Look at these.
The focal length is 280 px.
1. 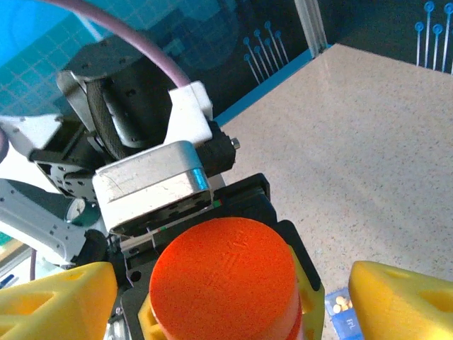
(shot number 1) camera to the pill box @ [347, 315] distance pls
roughly 35.3 centimeters
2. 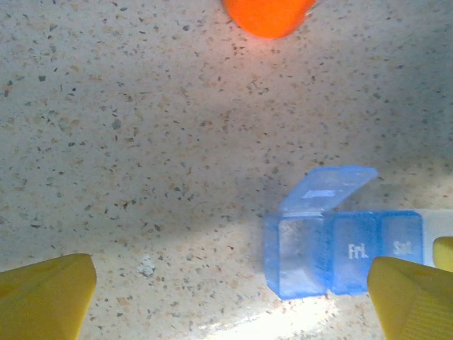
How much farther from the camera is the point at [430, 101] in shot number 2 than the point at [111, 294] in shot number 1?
9.0 centimeters
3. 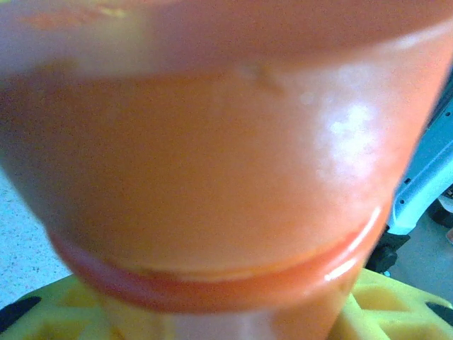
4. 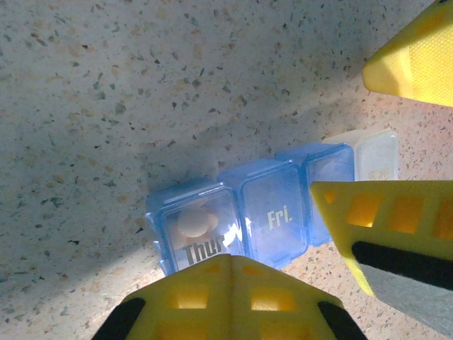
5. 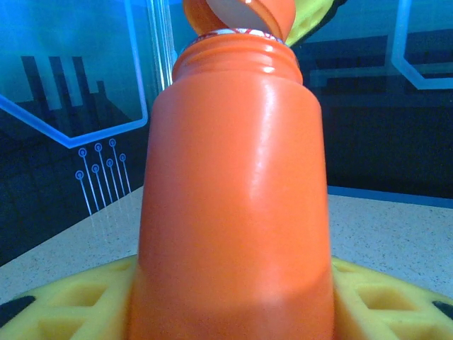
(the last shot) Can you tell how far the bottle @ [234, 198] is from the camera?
roughly 5.8 centimeters
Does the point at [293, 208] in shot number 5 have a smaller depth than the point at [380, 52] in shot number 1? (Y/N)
Y
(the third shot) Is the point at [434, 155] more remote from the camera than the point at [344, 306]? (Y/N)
Y
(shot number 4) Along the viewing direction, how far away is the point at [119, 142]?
roughly 9.5 centimeters
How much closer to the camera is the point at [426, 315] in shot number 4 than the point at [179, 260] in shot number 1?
2.1 centimeters
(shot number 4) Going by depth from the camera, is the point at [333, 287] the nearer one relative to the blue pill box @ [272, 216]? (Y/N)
N
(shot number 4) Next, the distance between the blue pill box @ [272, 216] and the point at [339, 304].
roughly 4.6 centimeters
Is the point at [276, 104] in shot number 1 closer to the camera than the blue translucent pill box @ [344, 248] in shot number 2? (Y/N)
N
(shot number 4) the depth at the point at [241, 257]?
roughly 8.7 centimeters
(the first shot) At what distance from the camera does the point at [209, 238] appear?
roughly 10.0 centimeters
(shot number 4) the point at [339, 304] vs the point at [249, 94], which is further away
the point at [249, 94]
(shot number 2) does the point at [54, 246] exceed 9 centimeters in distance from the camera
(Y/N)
Y
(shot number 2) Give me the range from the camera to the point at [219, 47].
roughly 14.9 centimeters
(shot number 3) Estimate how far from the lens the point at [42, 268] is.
roughly 34.3 centimeters
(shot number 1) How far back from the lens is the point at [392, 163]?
roughly 47.4 centimeters
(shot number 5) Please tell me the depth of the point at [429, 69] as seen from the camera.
roughly 47.7 centimeters
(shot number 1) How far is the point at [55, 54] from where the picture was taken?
roughly 60.4 centimeters
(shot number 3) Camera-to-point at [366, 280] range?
roughly 7.1 centimeters
